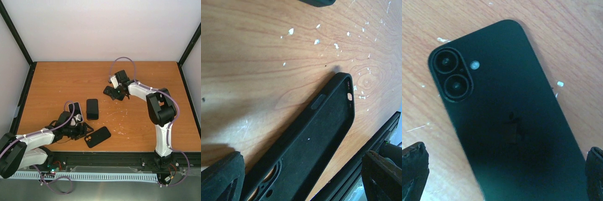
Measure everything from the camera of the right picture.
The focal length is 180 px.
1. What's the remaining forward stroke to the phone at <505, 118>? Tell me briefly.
29 millimeters along the approach axis.
